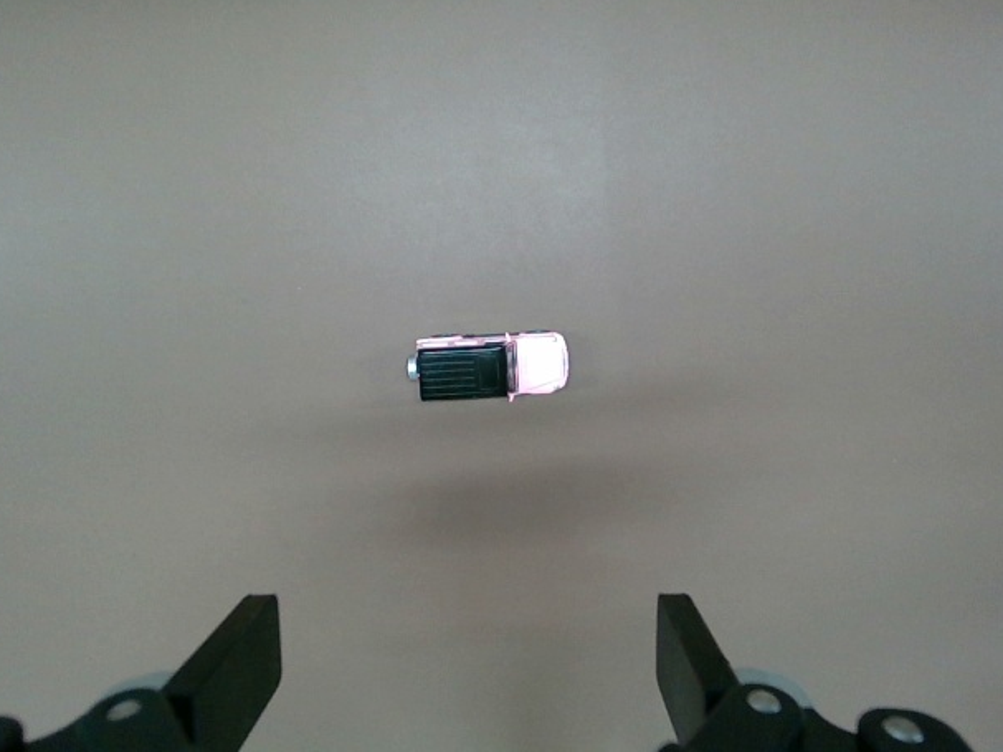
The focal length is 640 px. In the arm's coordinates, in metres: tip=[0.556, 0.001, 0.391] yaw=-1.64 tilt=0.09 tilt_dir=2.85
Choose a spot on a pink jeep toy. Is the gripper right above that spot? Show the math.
Pink jeep toy: pixel (488, 366)
Going straight down, the gripper lands at: (506, 363)
Gap right in the image ≈ -0.015 m
Gap up in the image ≈ -0.001 m
Image right, in the arm's axes = (cos(yaw), sin(yaw)) = (cos(-1.64), sin(-1.64)) = (-0.069, -0.998)
Image up, in the arm's axes = (-sin(yaw), cos(yaw)) = (0.998, -0.069)
Move = gap right · image right + gap up · image up = -0.015 · (-0.069, -0.998) + (-0.001) · (0.998, -0.069) = (0.000, 0.015) m
New position = tip + move = (0.556, 0.001) + (0.000, 0.015) = (0.556, 0.016) m
Distance to move = √(0.000² + 0.015²) = 0.015 m
Lined up (within 0.02 m)? 0.015 < 0.02, so yes
